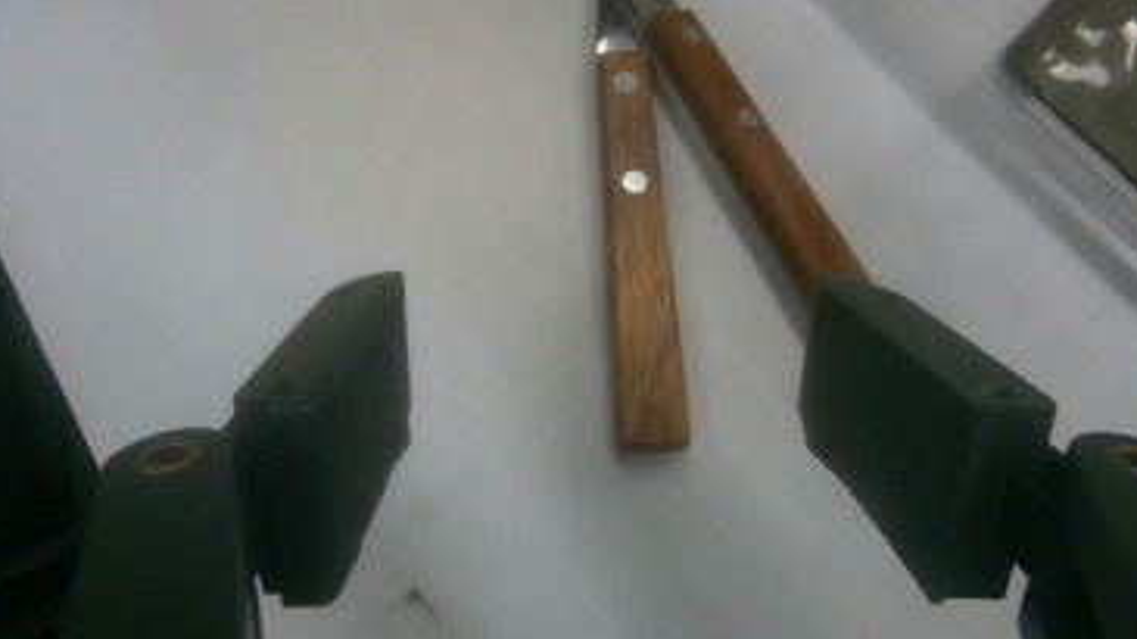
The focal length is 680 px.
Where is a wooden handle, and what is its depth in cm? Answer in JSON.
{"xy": [652, 428], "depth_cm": 14.3}
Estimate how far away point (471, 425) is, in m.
0.154
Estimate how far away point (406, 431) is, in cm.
9.5
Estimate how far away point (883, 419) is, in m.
0.080
